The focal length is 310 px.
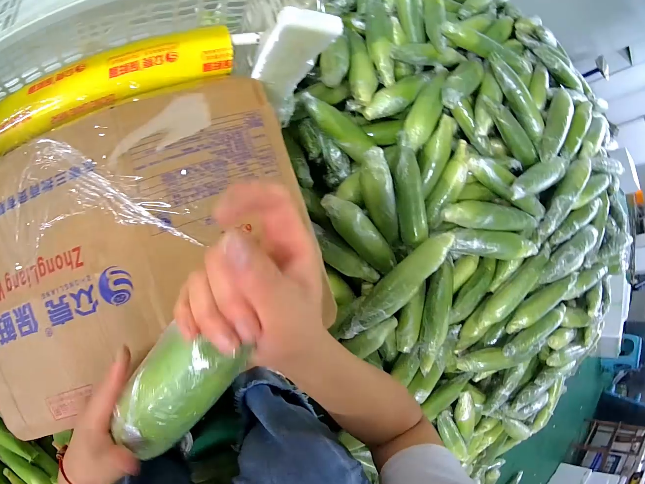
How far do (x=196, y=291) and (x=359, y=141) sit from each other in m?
0.506

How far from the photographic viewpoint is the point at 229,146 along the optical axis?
33.2cm

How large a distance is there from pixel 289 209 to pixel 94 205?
248 millimetres

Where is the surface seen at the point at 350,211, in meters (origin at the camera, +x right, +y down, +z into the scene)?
(0.050, -0.053, 0.533)

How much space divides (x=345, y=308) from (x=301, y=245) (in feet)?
1.473

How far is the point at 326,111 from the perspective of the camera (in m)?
0.541

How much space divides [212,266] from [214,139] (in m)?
0.231

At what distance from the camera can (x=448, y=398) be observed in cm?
63.4

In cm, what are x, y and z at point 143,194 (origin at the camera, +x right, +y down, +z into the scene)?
(-18.9, -5.2, 28.1)

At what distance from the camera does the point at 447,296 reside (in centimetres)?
60.8

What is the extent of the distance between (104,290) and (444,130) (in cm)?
61.6

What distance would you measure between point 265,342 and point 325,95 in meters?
0.547

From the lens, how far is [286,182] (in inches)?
14.04

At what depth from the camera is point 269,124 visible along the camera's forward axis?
0.354 meters

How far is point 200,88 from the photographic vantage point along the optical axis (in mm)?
317

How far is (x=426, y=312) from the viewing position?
620 millimetres

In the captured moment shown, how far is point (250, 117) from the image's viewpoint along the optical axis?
1.132 ft

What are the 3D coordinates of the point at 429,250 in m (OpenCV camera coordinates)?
(0.205, 0.015, 0.555)
